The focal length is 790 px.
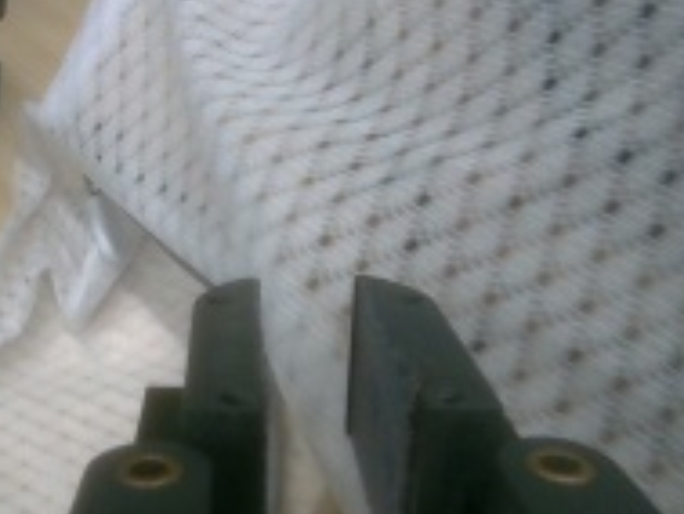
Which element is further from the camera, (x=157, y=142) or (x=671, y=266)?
(x=157, y=142)

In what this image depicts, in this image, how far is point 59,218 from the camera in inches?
8.76

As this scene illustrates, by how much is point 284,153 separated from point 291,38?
2.8 cm

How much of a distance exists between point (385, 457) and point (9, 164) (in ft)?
0.656

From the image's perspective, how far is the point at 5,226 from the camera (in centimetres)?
22.7

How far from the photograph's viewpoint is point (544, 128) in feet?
0.445

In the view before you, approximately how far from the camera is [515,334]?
129mm

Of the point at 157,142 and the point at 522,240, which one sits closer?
the point at 522,240

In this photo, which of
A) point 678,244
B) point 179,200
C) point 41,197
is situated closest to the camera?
point 678,244

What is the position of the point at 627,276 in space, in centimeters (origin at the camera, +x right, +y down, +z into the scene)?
(4.4, 0.3, 13.0)

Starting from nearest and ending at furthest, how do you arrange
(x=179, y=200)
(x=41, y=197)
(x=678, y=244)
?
(x=678, y=244), (x=179, y=200), (x=41, y=197)

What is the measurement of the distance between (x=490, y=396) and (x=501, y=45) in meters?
0.080

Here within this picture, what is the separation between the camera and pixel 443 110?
0.469ft

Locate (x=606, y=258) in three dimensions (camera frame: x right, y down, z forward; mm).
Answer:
(41, 0, 131)

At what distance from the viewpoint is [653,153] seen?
0.421 ft

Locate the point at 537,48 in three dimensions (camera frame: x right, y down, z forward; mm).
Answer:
(31, -34, 135)

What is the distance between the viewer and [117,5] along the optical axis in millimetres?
173

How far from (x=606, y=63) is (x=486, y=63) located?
0.063ft

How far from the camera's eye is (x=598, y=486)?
0.221 ft

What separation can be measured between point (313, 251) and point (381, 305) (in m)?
0.033

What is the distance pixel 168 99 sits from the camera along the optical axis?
0.164 meters

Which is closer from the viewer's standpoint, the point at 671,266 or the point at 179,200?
the point at 671,266
